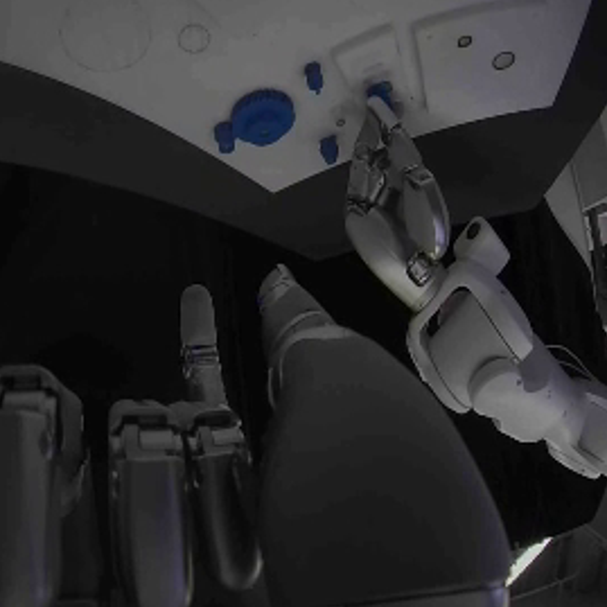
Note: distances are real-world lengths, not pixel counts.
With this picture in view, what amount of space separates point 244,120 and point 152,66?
0.095 m

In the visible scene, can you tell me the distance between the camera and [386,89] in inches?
10.50

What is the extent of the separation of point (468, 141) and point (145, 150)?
406mm

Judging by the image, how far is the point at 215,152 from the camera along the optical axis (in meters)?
0.330

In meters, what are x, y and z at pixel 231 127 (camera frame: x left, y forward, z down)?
(0.068, 0.285, -0.144)

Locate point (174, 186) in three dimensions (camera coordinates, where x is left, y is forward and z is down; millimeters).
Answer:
(168, 379, -132)

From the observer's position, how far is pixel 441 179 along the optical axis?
1.605 feet

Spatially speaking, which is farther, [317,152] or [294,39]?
[317,152]

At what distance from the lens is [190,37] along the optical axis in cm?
18.5

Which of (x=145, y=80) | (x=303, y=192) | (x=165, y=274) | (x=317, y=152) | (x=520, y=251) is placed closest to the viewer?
(x=145, y=80)

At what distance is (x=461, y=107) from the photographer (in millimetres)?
301

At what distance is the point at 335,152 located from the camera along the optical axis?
349 mm

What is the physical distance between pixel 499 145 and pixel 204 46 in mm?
406

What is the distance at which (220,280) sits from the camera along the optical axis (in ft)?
3.125

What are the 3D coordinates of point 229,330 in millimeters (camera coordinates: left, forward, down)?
(241, 962, 68)

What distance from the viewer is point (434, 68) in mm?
243

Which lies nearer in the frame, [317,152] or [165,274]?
[317,152]

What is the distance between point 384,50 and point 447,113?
134mm

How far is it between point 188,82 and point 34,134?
0.150m

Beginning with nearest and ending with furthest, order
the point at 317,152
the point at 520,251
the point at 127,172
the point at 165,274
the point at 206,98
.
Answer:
the point at 206,98, the point at 127,172, the point at 317,152, the point at 165,274, the point at 520,251

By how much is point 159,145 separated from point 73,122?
94 mm

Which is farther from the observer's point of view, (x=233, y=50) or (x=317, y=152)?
(x=317, y=152)

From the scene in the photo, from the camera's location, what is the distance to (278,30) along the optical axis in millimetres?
201
